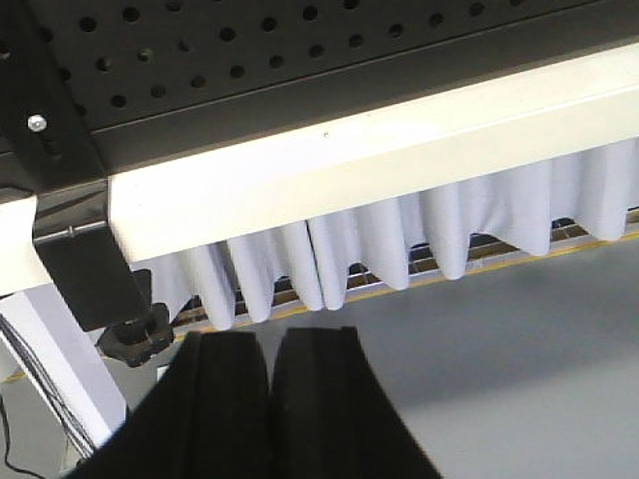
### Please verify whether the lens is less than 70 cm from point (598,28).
Yes

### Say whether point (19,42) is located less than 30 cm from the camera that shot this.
Yes

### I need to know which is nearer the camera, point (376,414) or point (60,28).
Point (376,414)

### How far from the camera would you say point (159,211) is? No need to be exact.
Approximately 27 cm

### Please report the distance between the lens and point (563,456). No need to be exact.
Approximately 107 cm

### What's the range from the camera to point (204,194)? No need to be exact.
Approximately 27 cm

